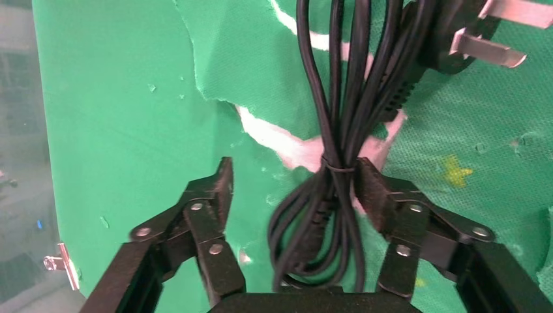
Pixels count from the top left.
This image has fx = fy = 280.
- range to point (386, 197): 126 millimeters
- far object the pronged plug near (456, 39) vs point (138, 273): the pronged plug near (456, 39)
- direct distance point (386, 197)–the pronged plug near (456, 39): 69 millimeters
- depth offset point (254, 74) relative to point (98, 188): -139 millimeters
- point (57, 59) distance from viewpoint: 291 millimeters
